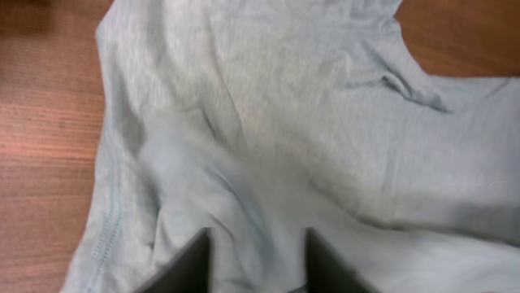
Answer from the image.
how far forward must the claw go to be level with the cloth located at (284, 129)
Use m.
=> 0.144 metres
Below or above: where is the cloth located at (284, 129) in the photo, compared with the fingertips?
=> above
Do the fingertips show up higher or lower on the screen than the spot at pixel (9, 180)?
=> lower
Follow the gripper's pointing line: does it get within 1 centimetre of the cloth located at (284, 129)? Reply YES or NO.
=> NO
